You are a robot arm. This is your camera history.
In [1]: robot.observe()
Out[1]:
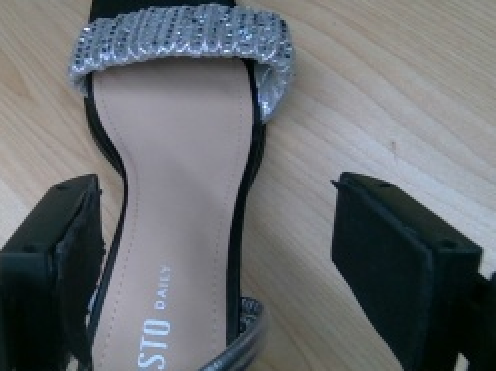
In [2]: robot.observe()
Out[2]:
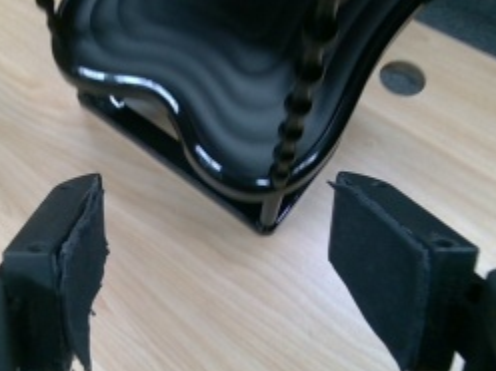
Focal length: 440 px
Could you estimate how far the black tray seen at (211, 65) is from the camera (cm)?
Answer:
36.2cm
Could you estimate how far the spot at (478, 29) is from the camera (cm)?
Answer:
139.9cm
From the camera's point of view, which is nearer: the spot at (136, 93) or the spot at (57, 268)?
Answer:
the spot at (57, 268)
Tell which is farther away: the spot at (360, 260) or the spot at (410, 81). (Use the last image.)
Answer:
the spot at (410, 81)
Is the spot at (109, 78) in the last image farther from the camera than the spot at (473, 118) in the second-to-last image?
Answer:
yes
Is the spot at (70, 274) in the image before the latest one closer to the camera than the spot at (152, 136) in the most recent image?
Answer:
yes
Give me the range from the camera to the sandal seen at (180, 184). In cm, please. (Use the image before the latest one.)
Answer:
17.6cm
